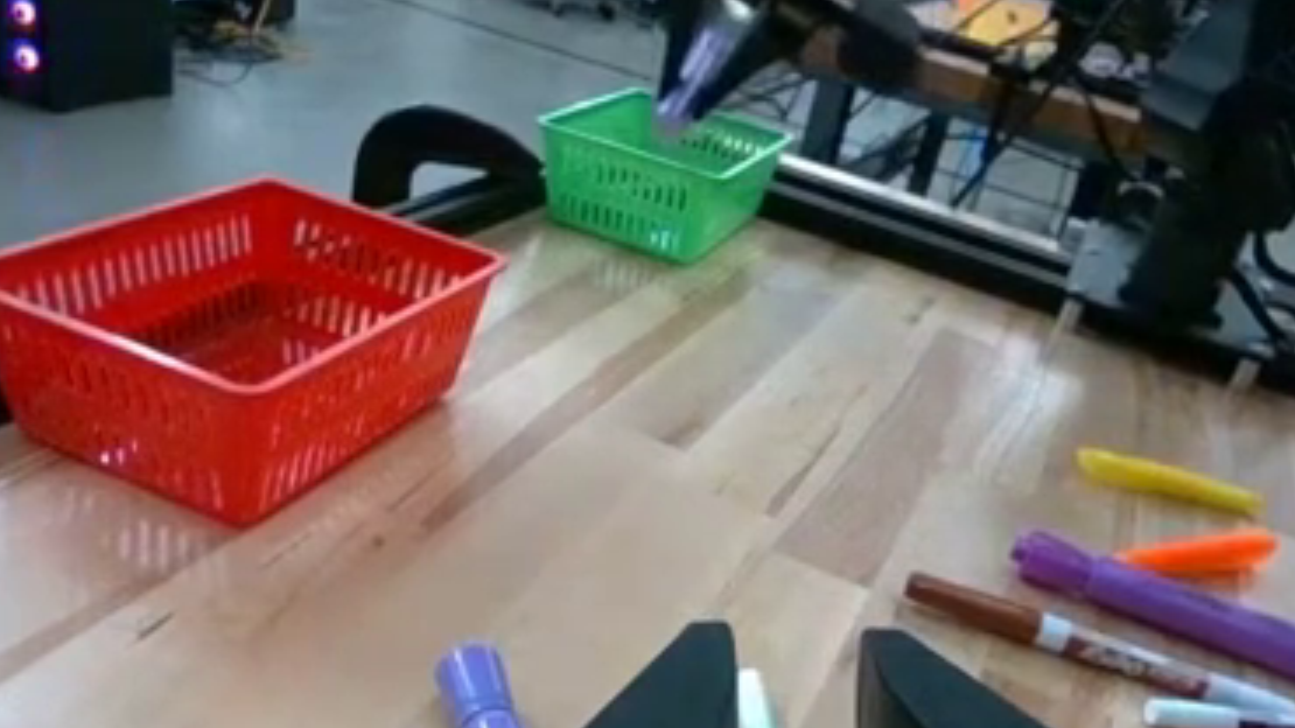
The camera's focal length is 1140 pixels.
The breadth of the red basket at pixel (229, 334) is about 16.1 centimetres.
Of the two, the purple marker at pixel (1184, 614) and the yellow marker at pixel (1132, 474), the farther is the yellow marker.
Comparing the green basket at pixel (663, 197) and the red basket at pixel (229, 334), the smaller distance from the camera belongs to the red basket.
